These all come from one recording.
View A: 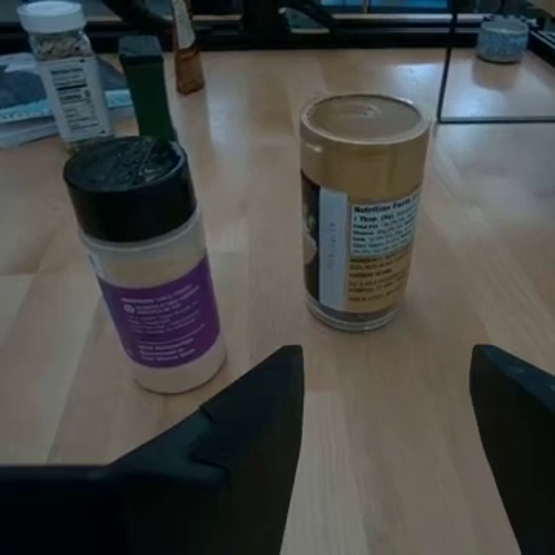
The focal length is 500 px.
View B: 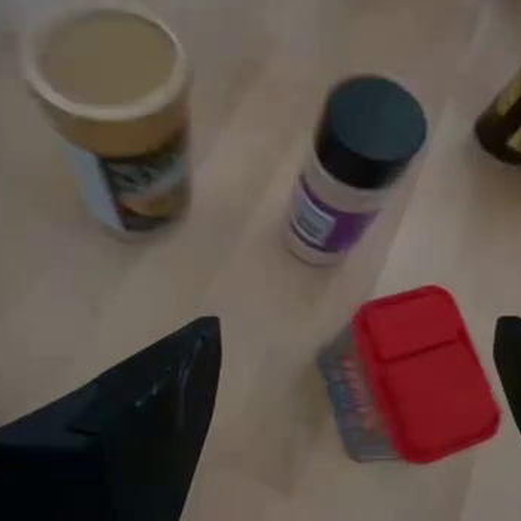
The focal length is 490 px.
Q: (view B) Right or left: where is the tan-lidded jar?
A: left
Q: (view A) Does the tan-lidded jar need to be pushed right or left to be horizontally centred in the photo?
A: left
